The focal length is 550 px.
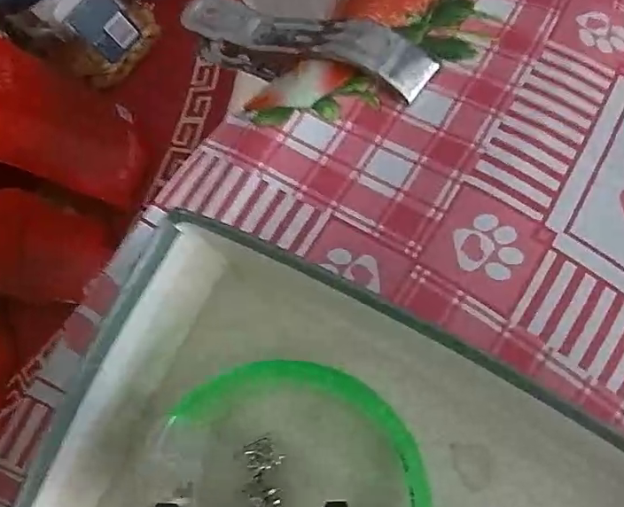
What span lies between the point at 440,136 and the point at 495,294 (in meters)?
0.052

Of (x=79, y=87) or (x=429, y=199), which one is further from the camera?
(x=79, y=87)

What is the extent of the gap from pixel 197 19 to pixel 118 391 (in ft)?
0.519

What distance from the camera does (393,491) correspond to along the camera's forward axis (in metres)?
0.126

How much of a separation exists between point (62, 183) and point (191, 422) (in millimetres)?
264

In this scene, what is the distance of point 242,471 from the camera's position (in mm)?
136

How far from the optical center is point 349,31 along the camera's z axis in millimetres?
175

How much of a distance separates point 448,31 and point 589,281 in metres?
0.095

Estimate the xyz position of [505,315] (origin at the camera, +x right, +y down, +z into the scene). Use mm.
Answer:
(52, 15, 139)

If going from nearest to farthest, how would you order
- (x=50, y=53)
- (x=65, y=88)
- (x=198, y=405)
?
(x=198, y=405)
(x=65, y=88)
(x=50, y=53)

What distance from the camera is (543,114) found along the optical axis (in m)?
0.155

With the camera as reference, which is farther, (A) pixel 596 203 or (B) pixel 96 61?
(B) pixel 96 61

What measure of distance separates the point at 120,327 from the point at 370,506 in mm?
78

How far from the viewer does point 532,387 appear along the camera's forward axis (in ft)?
0.336

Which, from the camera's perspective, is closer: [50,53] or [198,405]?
[198,405]

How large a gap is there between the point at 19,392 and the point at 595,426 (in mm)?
436

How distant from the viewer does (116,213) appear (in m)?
0.406

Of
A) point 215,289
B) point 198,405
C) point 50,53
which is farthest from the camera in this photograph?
point 50,53

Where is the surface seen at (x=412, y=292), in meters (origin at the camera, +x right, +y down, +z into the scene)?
(0.028, 0.010, 0.148)

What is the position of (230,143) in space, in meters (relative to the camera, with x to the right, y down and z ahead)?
(-0.026, -0.038, 0.179)

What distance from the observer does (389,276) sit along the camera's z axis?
5.98 inches

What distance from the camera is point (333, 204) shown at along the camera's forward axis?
0.164 m

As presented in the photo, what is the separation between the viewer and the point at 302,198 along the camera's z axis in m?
0.167
